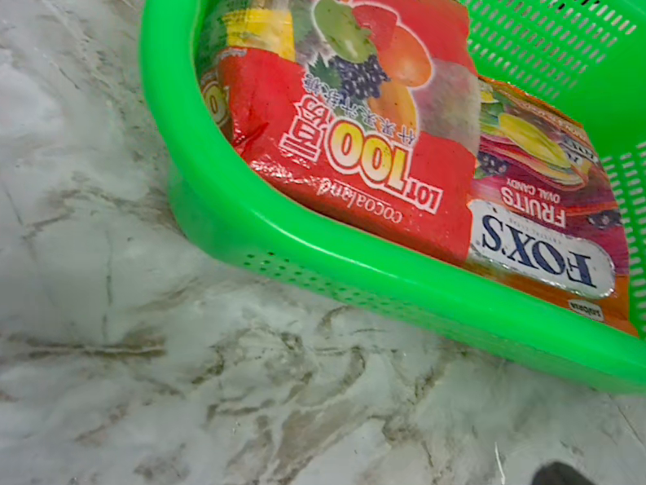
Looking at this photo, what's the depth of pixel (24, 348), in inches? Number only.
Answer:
7.5
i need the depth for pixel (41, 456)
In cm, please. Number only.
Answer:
18.4
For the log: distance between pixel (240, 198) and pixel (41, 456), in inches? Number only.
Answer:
4.4
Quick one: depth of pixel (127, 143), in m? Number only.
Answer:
0.240
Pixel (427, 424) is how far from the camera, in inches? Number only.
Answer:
10.9
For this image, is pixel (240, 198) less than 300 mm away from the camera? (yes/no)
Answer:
yes
